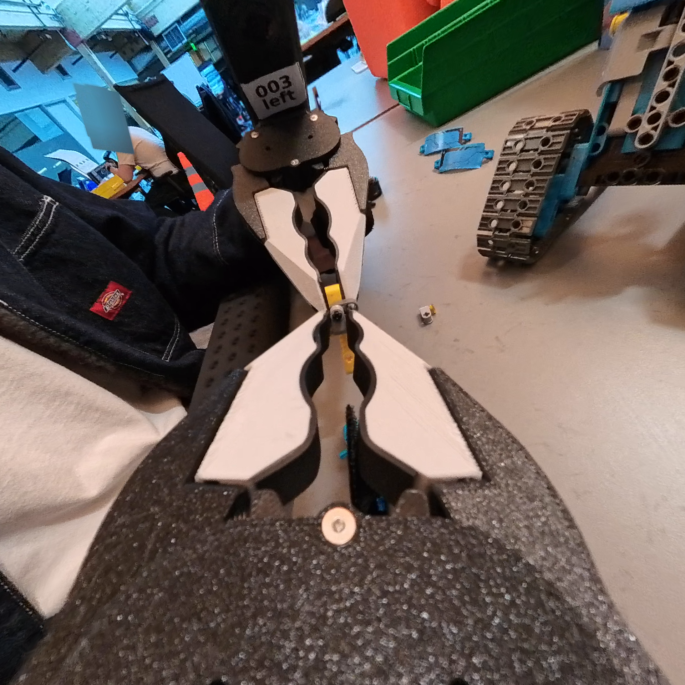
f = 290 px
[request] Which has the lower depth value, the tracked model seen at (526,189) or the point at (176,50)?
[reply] the tracked model seen at (526,189)
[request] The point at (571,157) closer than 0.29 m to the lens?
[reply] yes
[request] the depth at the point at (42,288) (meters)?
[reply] 0.263 m
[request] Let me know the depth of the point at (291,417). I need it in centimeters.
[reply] 7.8 cm
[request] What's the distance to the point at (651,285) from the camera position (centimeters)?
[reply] 17.6 cm
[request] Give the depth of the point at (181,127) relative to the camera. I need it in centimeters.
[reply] 103.2 cm
